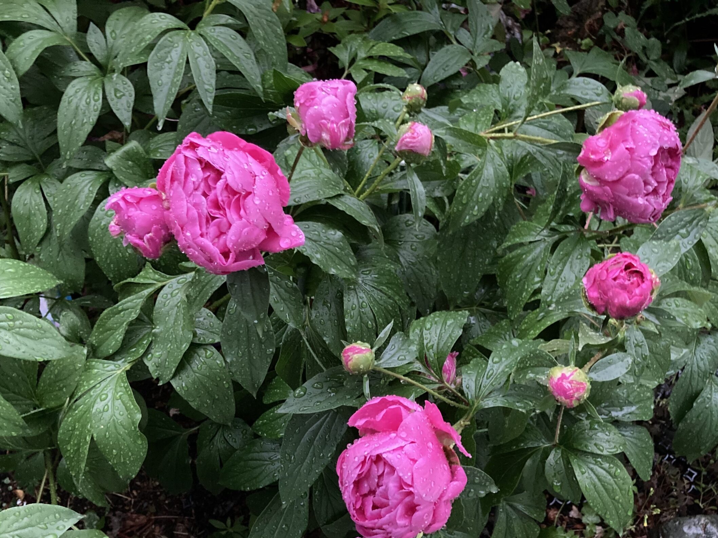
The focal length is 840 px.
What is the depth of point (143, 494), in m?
1.29
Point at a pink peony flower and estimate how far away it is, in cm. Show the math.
Pixel: (227, 202)
Opposite edges: (181, 142), (265, 251)
Apparent span = sqrt((265 - 181)^2 + (251 - 142)^2) = 138 px
Actual span: about 9.8 cm
Depth = focal length * actual span / apparent span = 840 * 9.8 / 138 = 59.7 cm
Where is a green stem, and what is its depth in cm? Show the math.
Pixel: (542, 115)
Opposite edges: (480, 134), (604, 103)
Apparent span = sqrt((604 - 480)^2 + (134 - 103)^2) = 128 px
Actual span: about 11.6 cm
Depth = focal length * actual span / apparent span = 840 * 11.6 / 128 = 76.1 cm
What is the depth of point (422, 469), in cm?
62.5
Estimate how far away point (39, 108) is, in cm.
94.6
